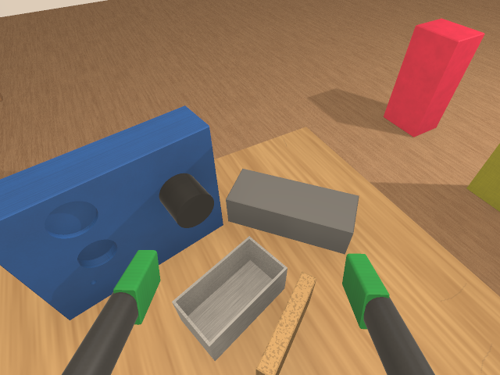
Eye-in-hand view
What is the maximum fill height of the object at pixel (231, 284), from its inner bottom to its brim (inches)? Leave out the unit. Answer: 1.3
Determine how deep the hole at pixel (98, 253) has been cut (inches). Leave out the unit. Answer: 0.3
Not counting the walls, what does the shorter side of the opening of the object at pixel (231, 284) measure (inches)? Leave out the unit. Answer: 1.4
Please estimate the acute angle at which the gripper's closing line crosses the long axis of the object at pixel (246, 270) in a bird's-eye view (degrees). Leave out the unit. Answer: 46
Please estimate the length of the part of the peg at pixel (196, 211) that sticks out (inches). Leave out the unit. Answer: 1.0
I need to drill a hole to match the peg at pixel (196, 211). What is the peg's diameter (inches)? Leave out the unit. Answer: 1.2
